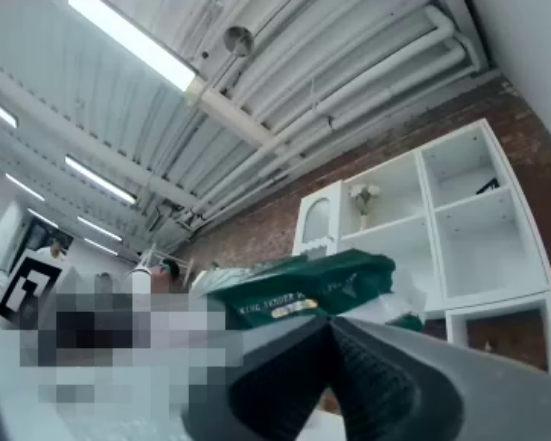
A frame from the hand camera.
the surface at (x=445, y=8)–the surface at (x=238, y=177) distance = 225.7 centimetres
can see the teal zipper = no
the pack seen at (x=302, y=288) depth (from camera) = 15.7 centimetres
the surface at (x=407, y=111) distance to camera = 130.9 centimetres
